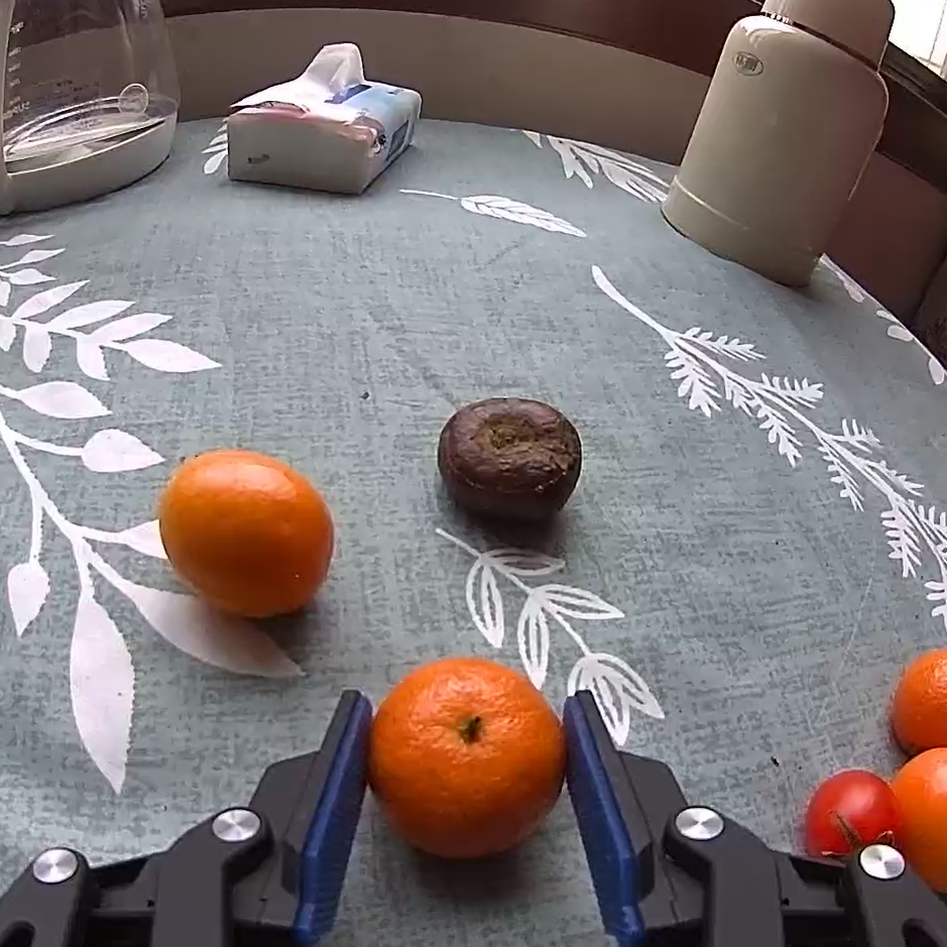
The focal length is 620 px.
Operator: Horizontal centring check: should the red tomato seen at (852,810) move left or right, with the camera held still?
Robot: Left
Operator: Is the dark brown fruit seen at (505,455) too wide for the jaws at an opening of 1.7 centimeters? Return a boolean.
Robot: True
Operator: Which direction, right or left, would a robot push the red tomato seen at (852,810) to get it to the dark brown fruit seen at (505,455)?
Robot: Left
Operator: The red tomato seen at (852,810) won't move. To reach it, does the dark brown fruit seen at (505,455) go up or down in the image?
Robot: Down
